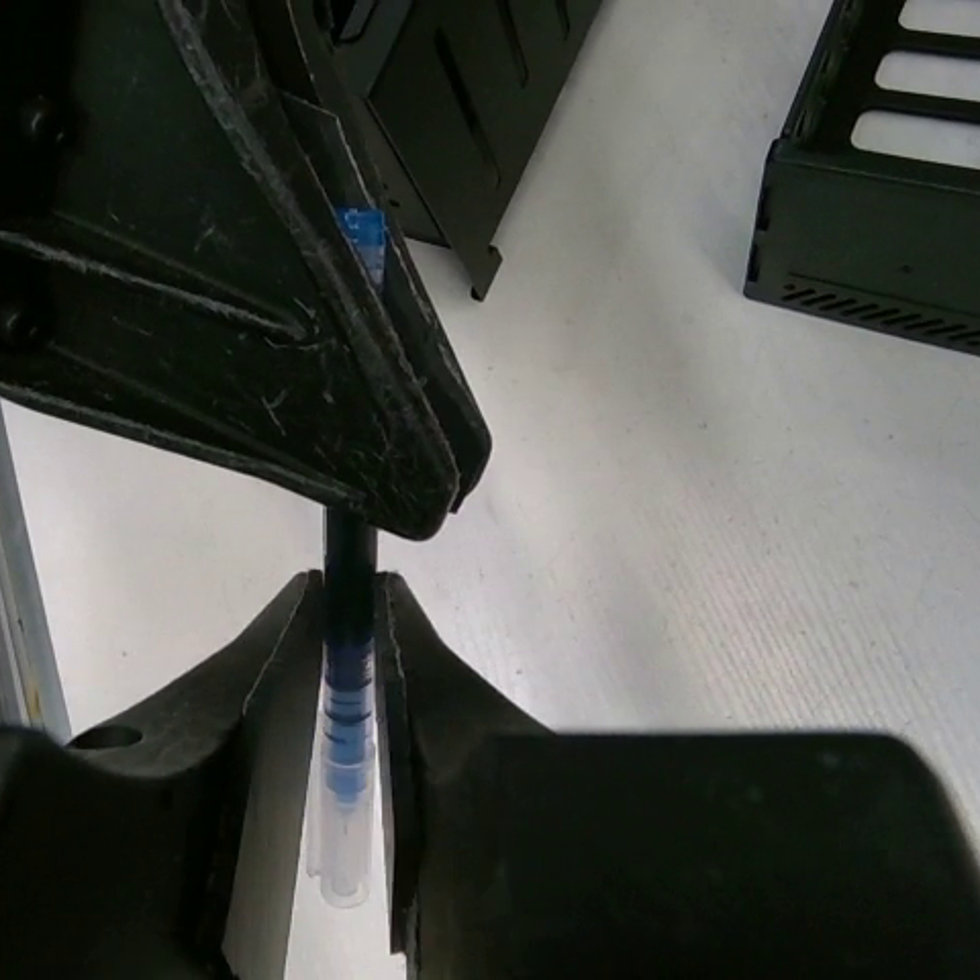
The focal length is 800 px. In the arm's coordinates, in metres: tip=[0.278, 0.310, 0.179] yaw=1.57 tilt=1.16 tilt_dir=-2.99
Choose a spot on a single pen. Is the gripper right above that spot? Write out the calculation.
Single pen: pixel (346, 715)
Going straight down, the gripper lands at: (348, 590)
Gap right in the image ≈ -0.006 m
Gap up in the image ≈ -0.023 m
Image right, in the arm's axes = (cos(yaw), sin(yaw)) = (cos(1.57), sin(1.57)) = (0.001, 1.000)
Image up, in the arm's axes = (-sin(yaw), cos(yaw)) = (-1.000, 0.001)
Move = gap right * image right + gap up * image up = -0.006 * (0.001, 1.000) + (-0.023) * (-1.000, 0.001) = (0.023, -0.006) m
Target = tip + move = (0.278, 0.310) + (0.023, -0.006) = (0.301, 0.304) m
Length of the move = sqrt(0.023^2 + (-0.006)^2) = 0.024 m
Lined up (within 0.02 m)? 0.024 >= 0.02, so no
